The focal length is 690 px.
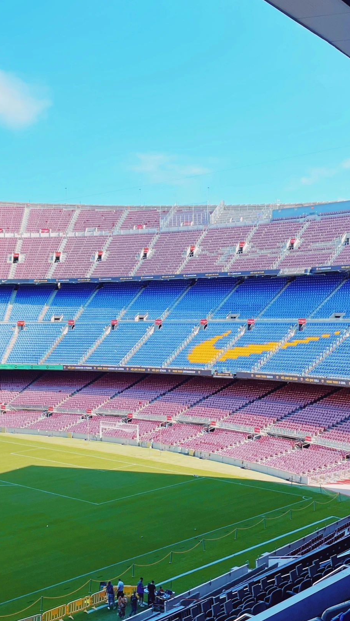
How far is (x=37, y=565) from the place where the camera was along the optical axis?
2541cm

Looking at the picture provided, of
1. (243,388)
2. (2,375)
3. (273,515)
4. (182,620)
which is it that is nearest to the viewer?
(182,620)

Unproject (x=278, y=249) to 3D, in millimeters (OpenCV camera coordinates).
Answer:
(8587, -5093, 58292)

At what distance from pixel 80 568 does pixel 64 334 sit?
39904 mm

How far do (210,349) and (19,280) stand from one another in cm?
2284

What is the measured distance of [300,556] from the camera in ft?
66.4

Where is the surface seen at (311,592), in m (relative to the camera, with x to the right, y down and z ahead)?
(2.08, 4.32, 10.59)

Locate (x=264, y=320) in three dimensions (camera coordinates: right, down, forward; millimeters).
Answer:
(7081, 809, 55143)

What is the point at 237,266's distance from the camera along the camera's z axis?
192 ft

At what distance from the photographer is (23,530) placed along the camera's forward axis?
29.8 m

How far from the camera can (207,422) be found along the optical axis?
4894cm

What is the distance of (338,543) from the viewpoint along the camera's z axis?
18.9 m

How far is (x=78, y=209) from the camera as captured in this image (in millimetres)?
74396

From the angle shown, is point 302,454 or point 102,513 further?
point 302,454

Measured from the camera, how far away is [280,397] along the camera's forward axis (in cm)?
4918

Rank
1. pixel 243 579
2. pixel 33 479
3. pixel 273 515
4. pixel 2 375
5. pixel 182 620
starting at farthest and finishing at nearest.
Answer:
pixel 2 375 > pixel 33 479 > pixel 273 515 > pixel 243 579 > pixel 182 620

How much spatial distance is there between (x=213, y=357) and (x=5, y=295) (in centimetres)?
2610

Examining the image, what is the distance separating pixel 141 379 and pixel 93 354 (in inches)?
189

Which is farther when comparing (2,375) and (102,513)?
(2,375)

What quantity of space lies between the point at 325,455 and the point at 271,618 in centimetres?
3150

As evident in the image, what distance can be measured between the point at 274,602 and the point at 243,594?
9.23 feet

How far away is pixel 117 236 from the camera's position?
6987cm

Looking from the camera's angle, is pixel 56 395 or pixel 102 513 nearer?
pixel 102 513
